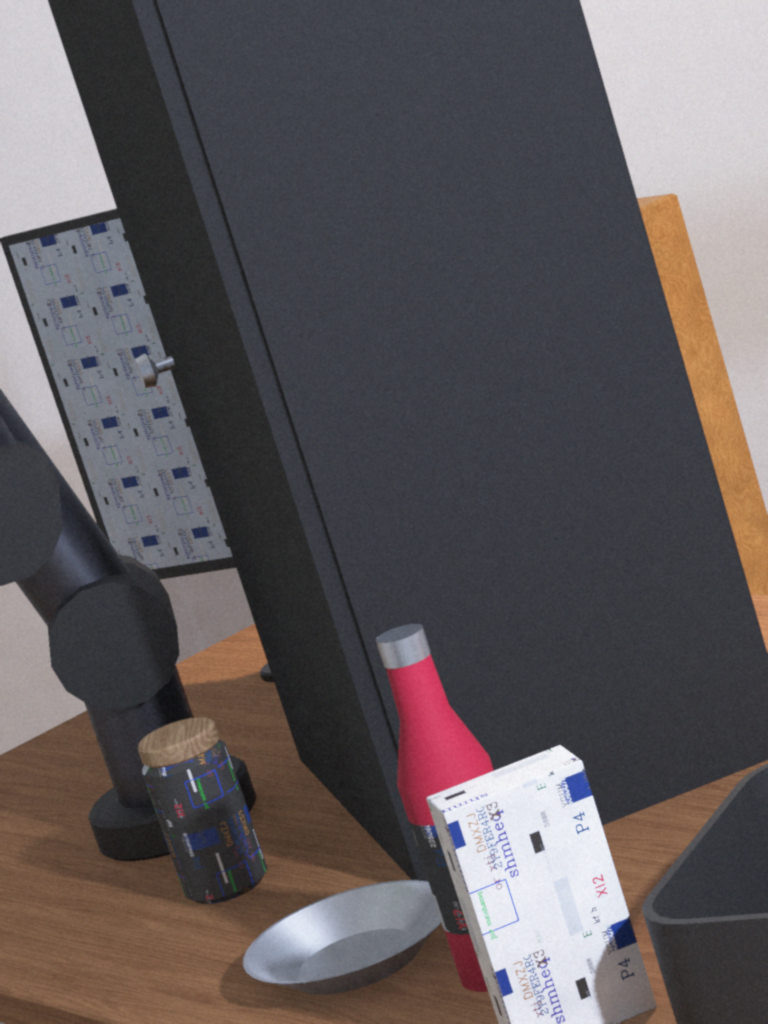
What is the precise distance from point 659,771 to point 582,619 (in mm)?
126

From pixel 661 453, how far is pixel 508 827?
40.6 cm

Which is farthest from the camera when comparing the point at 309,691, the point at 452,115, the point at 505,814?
the point at 309,691

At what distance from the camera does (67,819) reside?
7.585 ft

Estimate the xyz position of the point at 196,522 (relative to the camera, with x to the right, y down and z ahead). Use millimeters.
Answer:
(-178, 10, 2597)

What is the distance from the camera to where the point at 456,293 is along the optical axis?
72.31 inches

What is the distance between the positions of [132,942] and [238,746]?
0.398 metres

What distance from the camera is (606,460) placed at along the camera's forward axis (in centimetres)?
188.2

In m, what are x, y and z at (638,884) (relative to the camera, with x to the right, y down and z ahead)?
(0.167, 0.245, 1.801)

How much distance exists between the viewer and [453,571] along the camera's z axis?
1866 millimetres

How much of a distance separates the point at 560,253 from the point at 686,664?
30.4 cm

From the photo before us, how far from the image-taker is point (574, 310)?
6.100 feet

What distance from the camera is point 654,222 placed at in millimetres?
3771

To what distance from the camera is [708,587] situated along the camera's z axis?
75.39 inches

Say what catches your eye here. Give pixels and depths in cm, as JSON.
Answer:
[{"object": "box", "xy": [542, 894], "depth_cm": 158.4}, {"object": "plate", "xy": [346, 938], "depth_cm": 185.5}]

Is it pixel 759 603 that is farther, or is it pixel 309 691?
pixel 759 603

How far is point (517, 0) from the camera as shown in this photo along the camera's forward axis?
181.7cm

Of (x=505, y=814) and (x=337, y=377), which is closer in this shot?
(x=505, y=814)
